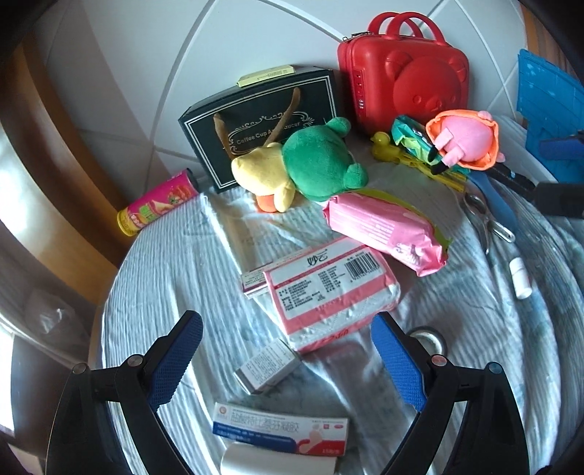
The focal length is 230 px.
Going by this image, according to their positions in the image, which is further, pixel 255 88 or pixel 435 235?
pixel 255 88

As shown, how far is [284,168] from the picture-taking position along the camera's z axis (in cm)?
30.3

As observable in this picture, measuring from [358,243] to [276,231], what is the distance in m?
0.14

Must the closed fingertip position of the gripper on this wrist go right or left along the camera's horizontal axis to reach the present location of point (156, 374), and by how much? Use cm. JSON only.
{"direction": "left", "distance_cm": 4.8}

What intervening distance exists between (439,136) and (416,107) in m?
0.11

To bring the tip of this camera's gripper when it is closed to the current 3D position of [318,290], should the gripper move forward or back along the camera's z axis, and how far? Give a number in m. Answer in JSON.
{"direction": "forward", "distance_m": 0.072}

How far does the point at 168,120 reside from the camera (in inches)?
15.58

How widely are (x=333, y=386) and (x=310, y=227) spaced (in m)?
0.21

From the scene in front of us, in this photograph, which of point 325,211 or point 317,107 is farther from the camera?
point 317,107

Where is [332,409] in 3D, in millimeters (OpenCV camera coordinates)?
(43, 155, 175)

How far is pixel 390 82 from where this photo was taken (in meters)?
0.27

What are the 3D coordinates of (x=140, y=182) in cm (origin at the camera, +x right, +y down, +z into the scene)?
(-39.4, -18.0, 48.9)

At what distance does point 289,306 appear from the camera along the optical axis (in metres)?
0.20

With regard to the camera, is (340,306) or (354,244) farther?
(354,244)

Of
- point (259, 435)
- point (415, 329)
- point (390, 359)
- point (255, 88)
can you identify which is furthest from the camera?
point (255, 88)

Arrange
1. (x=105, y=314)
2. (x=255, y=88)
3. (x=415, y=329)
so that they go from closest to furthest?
(x=415, y=329) → (x=255, y=88) → (x=105, y=314)

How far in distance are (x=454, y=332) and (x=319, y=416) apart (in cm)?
16.5

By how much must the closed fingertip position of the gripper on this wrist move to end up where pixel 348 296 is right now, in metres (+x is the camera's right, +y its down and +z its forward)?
(0.053, 0.006, 0.061)

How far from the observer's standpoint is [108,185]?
1.342 feet

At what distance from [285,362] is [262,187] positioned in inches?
9.11

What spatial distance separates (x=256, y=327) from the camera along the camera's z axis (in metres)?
0.25

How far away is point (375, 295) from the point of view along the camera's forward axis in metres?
0.19

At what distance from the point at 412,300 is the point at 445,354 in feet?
0.24

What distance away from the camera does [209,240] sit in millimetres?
358

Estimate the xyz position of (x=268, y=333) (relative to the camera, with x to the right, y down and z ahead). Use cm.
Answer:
(-2.2, 9.5, 24.3)

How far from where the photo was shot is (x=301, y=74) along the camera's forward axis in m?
0.29

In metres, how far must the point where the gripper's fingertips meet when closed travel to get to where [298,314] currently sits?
0.07
